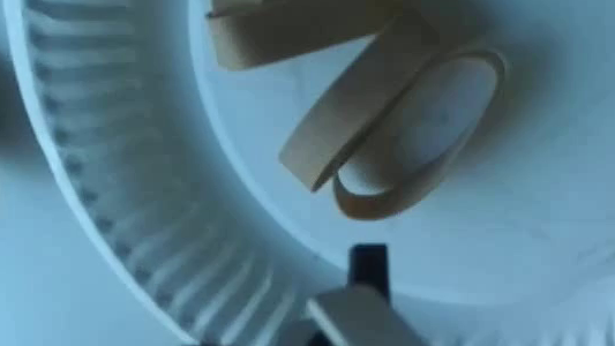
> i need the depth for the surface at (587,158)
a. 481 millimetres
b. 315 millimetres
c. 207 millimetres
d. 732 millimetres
c
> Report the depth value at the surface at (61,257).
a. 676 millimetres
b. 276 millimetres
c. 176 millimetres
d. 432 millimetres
b
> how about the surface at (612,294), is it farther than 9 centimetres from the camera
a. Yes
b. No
a
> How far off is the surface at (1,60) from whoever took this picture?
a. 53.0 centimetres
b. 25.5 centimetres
b
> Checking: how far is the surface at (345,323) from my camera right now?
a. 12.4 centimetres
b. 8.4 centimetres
a
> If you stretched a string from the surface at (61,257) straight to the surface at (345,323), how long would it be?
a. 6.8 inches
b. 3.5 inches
a
